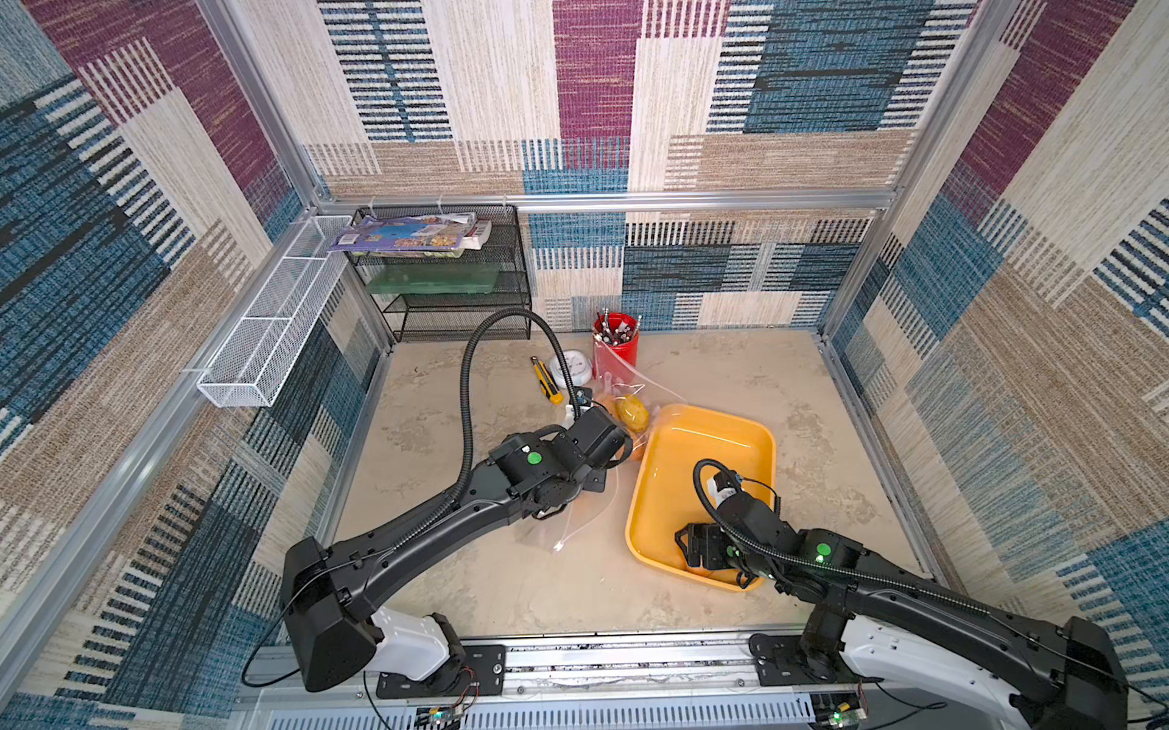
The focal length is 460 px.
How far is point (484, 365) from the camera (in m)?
1.17
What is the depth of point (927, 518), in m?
0.92
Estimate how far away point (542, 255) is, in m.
1.08
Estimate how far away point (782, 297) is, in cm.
120.1
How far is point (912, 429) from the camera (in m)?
0.96
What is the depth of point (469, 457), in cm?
48.8
